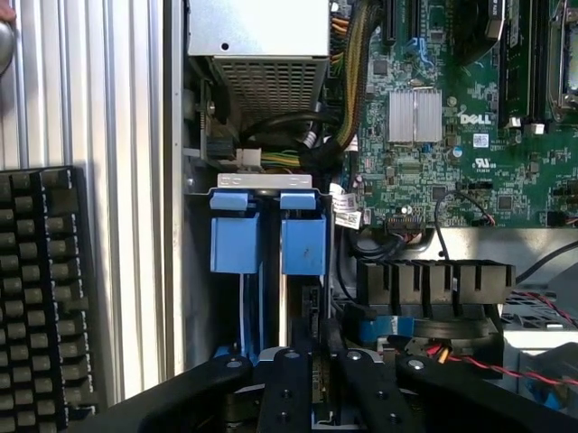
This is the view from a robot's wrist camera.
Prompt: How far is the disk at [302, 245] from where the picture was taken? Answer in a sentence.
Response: Relative to the camera, the disk at [302, 245] sits at a depth of 170 mm.

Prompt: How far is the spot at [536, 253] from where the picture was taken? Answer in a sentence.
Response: Relative to the camera, the spot at [536, 253] sits at a depth of 321 mm.

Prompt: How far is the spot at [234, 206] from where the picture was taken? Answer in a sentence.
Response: Relative to the camera, the spot at [234, 206] sits at a depth of 164 mm.

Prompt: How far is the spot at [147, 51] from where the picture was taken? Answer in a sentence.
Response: Relative to the camera, the spot at [147, 51] sits at a depth of 324 mm.

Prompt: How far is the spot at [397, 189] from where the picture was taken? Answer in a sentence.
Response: Relative to the camera, the spot at [397, 189] sits at a depth of 306 mm.

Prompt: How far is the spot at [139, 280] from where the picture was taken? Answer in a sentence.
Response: Relative to the camera, the spot at [139, 280] sits at a depth of 334 mm.

